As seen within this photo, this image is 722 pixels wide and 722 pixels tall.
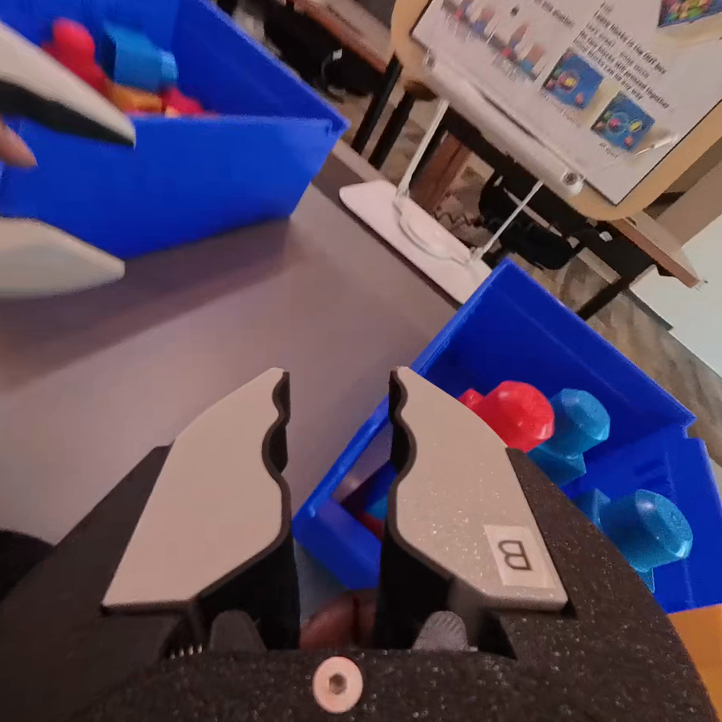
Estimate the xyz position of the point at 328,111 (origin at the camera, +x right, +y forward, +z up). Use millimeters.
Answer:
(-30, 389, 217)

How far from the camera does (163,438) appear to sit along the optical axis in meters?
0.216

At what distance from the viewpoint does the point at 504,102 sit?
1.514 feet

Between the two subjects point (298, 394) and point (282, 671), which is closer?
point (282, 671)

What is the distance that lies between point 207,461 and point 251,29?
9.995 feet

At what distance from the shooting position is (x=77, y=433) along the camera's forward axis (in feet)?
0.639

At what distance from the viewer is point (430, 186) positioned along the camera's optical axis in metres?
2.749

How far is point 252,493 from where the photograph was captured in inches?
3.07

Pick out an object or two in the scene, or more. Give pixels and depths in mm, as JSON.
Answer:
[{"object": "red block", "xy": [521, 411], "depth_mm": 156}, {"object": "blue block", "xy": [579, 422], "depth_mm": 184}]

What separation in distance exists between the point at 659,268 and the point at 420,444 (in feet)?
6.423

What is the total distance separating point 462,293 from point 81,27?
0.429m

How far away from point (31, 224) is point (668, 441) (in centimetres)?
43.5

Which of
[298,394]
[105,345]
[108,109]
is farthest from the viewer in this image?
[298,394]

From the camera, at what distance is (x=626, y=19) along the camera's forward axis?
419mm

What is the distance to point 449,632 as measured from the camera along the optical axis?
5.6 cm

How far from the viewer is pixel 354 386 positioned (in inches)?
12.68

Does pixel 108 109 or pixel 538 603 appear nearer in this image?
pixel 538 603

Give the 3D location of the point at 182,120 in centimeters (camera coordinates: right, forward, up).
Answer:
(-9.9, 23.7, 13.0)
